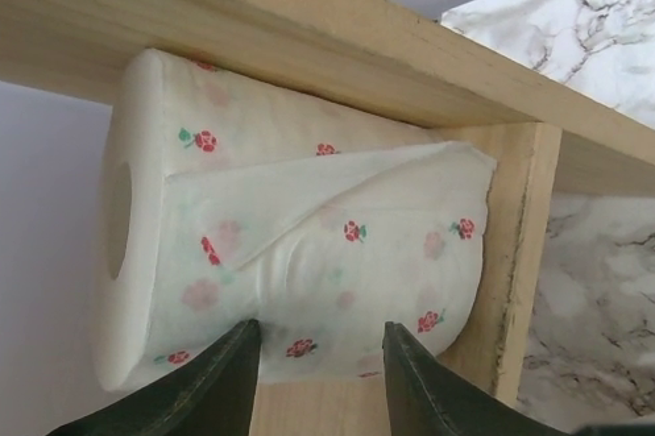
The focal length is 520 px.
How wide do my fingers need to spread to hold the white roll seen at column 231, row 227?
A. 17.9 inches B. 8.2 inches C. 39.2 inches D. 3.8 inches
D.

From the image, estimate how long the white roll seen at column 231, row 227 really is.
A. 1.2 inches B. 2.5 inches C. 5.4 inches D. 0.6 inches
C.

